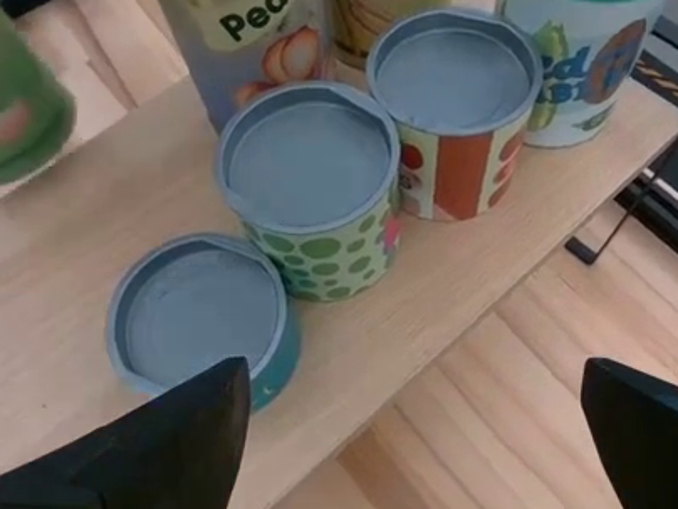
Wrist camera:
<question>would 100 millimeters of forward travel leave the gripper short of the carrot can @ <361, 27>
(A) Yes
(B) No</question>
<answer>A</answer>
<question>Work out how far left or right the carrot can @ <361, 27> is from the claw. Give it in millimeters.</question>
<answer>16 millimeters to the left</answer>
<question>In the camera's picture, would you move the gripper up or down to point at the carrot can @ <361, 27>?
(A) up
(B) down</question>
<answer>A</answer>
